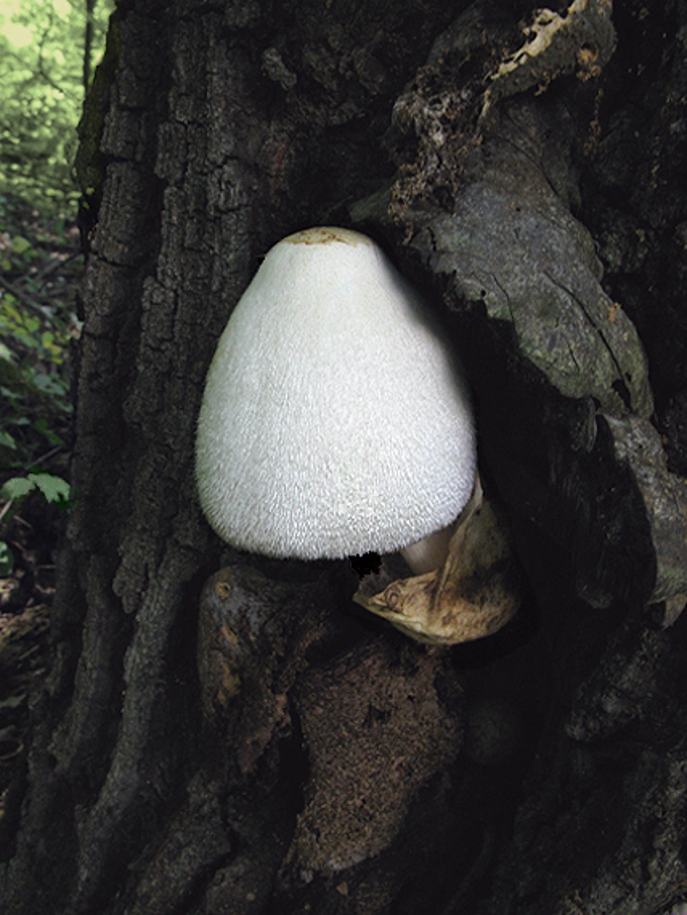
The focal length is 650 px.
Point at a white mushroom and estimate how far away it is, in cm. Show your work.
Position in the image: (350, 434)
Edge pixels: (264, 260), (453, 639)
Size in the image = √((453 − 264)² + (639 − 260)²) = 424 px
Actual size ≈ 12.5 cm
Depth = focal length × actual size / size in the image = 650 × 12.5 / 424 = 19.2 cm
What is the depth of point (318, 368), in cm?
18.7
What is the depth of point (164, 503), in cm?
24.2
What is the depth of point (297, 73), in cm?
21.9
